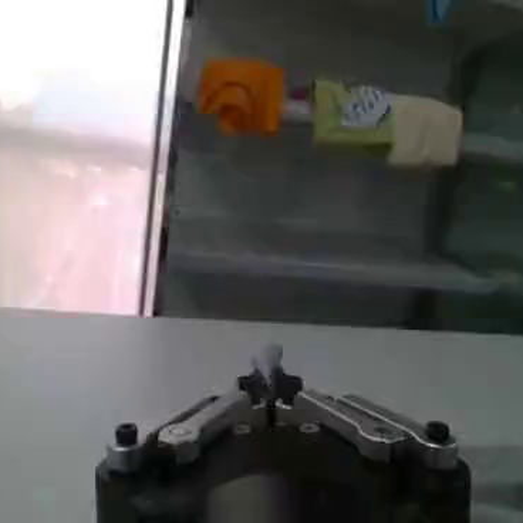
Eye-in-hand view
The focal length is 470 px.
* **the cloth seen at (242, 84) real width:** 18 cm.
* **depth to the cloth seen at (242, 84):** 96 cm.
